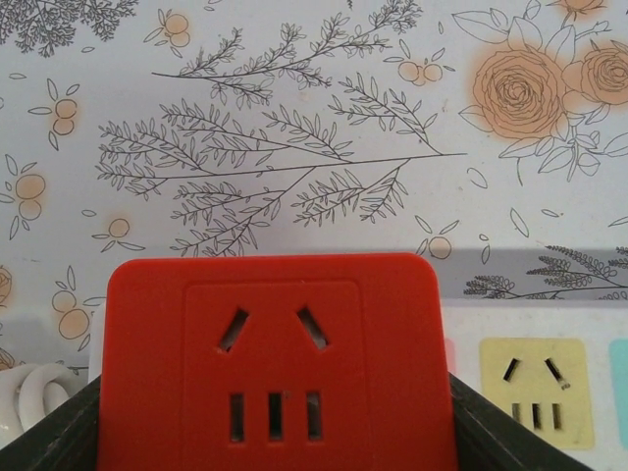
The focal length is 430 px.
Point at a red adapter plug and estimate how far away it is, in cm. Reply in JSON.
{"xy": [276, 370], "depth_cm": 7.0}
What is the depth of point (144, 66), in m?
0.186
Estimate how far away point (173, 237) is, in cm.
17.4
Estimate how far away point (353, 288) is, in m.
0.073
